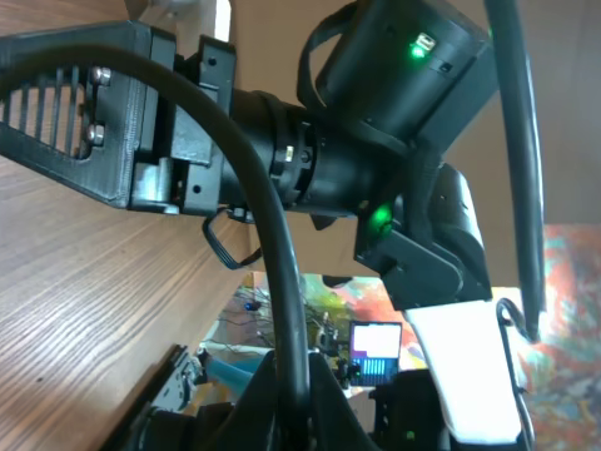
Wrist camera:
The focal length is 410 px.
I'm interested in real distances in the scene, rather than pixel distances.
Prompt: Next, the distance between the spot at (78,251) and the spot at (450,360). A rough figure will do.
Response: Straight-line distance, the spot at (78,251) to the spot at (450,360): 0.38 metres.

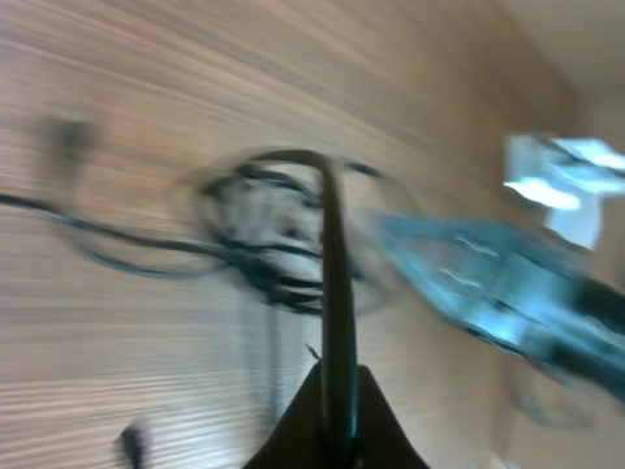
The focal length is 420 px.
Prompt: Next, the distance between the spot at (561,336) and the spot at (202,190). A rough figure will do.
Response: Straight-line distance, the spot at (561,336) to the spot at (202,190): 0.29 metres.

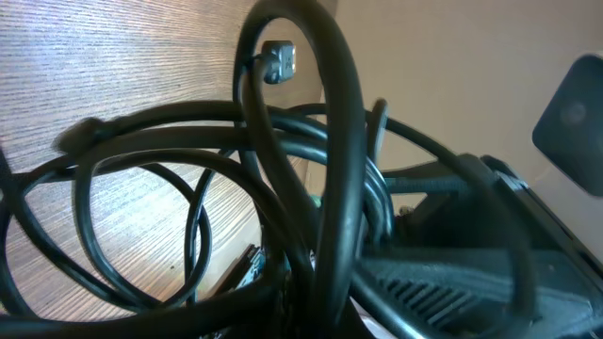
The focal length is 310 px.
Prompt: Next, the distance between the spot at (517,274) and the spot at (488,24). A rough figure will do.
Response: Straight-line distance, the spot at (517,274) to the spot at (488,24): 0.78 metres.

